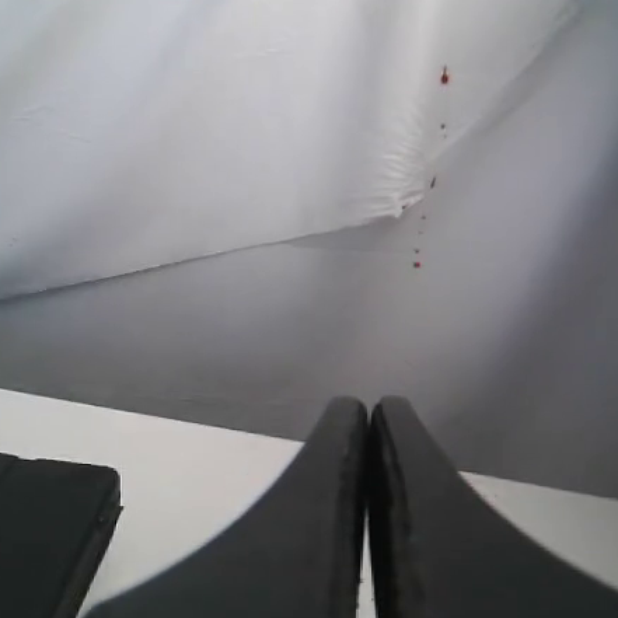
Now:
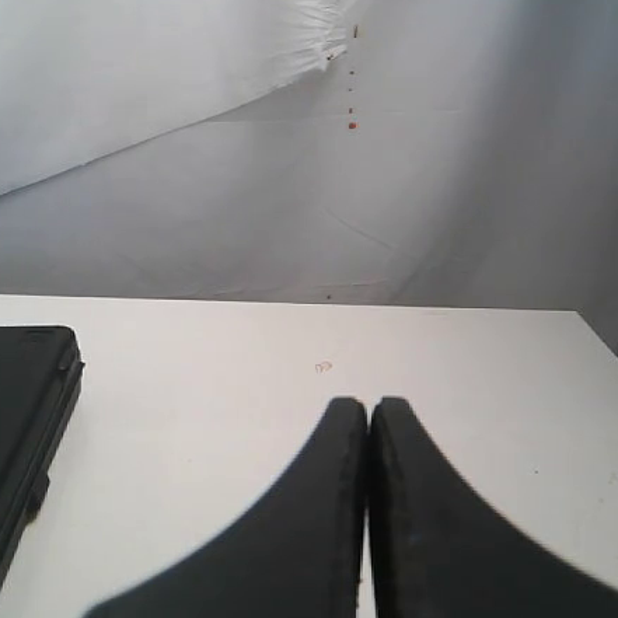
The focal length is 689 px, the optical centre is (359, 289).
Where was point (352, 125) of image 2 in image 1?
[417, 264]
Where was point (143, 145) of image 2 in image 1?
[214, 257]
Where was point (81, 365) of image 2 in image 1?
[120, 509]
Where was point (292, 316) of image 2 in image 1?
hidden
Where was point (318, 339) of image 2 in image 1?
hidden
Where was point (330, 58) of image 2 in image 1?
[405, 206]
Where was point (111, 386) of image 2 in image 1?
[144, 528]
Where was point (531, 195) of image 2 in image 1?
[587, 355]
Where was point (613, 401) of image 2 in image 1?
out of view
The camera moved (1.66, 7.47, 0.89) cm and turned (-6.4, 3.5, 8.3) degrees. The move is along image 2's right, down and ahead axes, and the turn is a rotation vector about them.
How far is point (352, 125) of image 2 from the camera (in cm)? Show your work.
Match in image 1: (417, 264)
Lens distortion: small
With the camera's turn undone = (417, 264) rotated by (6.4, -3.5, -8.3) degrees = (365, 182)
Disparity in y = 182 - 125 = 57 px
Pixels from centre = 182 - 289 = -107 px
Depth = (focal length * move down - pixels from centre * move ahead) / disparity = (689 * 7.47 - (-107) * 0.89) / 57 = (5146.83 - (-95.23)) / 57 = 5242.06 / 57 = 92.0 cm
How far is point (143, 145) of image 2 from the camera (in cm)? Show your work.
Match in image 1: (214, 257)
Lens distortion: small
With the camera's turn undone = (214, 257) rotated by (6.4, -3.5, -8.3) degrees = (159, 203)
Disparity in y = 203 - 145 = 58 px
Pixels from centre = 203 - 289 = -86 px
Depth = (focal length * move down - pixels from centre * move ahead) / disparity = (689 * 7.47 - (-86) * 0.89) / 58 = (5146.83 - (-76.54)) / 58 = 5223.37 / 58 = 90.1 cm
